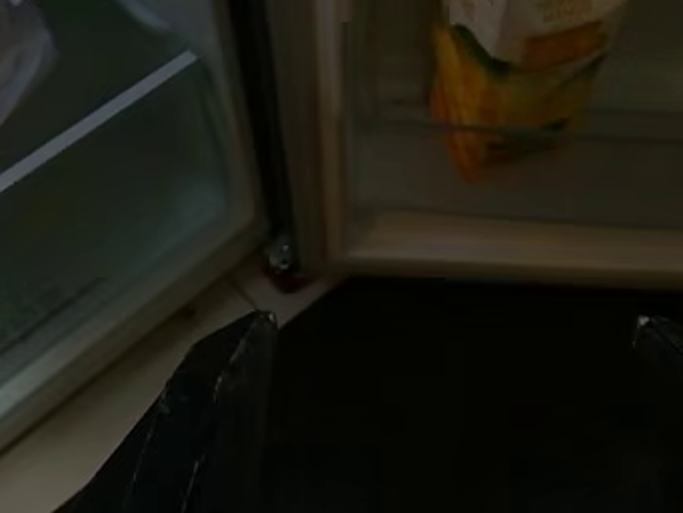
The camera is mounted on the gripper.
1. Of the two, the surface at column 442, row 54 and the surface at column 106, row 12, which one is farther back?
The surface at column 106, row 12
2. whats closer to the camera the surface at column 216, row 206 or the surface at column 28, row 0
The surface at column 28, row 0
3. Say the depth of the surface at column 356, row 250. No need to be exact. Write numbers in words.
Fifty-eight centimetres
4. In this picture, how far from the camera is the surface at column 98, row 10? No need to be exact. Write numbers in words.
Forty-eight centimetres
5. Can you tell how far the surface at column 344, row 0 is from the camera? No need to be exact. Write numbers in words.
Thirty-six centimetres
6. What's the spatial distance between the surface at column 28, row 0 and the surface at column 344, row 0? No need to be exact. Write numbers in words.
Eighteen centimetres
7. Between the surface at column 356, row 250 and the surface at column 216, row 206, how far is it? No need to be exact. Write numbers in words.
Eleven centimetres
